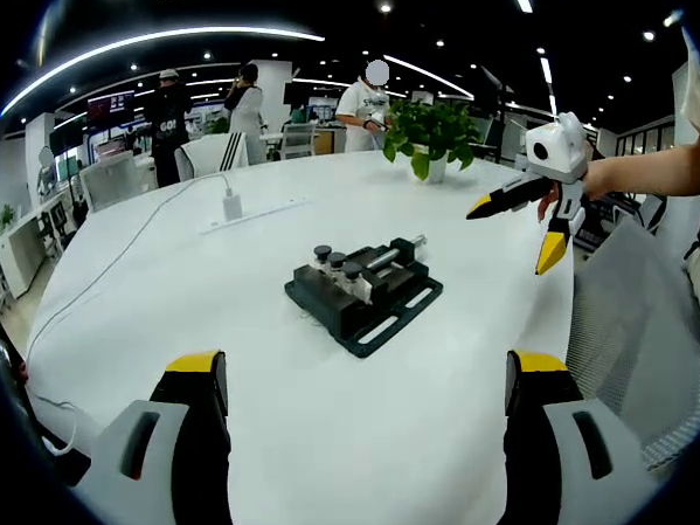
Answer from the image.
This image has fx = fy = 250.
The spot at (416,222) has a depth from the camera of 48.1 cm.
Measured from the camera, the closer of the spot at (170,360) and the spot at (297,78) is the spot at (170,360).
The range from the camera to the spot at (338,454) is 13.7 cm.
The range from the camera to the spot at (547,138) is 18.4 cm.
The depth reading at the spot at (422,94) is 468.2 cm.
